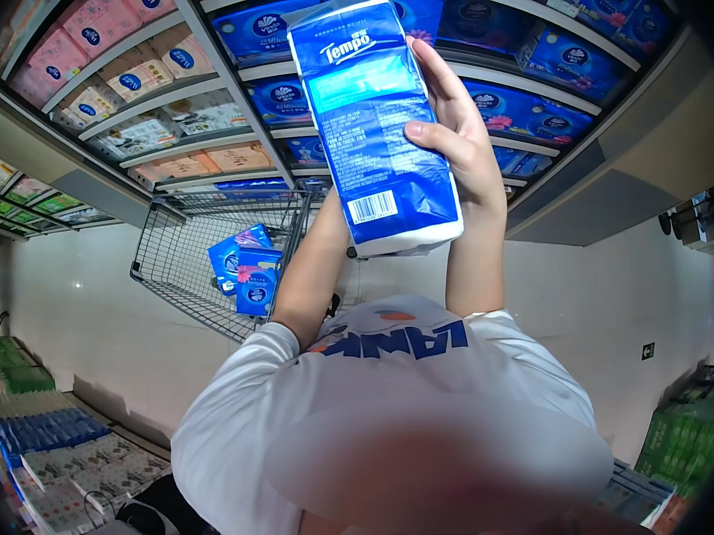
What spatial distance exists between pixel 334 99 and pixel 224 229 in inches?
43.28

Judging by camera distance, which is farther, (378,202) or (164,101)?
(164,101)

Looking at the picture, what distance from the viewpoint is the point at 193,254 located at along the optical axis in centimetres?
107.8

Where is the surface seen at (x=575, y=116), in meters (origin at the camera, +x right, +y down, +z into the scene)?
(0.731, -0.489, 0.584)

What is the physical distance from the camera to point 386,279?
1492 millimetres

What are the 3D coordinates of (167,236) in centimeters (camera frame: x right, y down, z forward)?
(-82.2, -13.2, 98.9)

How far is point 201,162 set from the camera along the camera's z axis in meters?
1.106

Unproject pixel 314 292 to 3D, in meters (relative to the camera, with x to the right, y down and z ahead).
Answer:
(-0.063, 0.038, 0.408)

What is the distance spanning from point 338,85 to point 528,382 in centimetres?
32.1

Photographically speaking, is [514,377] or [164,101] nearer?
[514,377]

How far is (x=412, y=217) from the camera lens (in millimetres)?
229

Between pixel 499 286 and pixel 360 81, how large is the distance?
1.019ft

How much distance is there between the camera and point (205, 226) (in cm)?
111.1

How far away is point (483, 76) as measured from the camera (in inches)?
21.25

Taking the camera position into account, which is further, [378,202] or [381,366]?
[381,366]

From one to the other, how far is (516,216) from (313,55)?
5.284 ft

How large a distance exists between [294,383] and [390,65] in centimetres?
29.3

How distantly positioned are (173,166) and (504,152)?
1570mm

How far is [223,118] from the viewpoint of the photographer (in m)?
0.840

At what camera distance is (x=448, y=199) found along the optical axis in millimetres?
217

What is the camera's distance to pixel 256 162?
1146 mm
